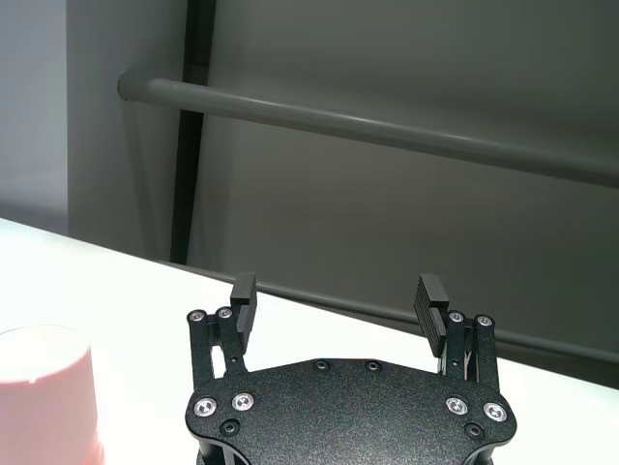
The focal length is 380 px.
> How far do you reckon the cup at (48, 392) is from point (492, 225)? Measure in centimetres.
89.8 cm.
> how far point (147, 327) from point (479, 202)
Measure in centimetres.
76.1 cm.
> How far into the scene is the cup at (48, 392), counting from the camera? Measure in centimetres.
17.5 cm.
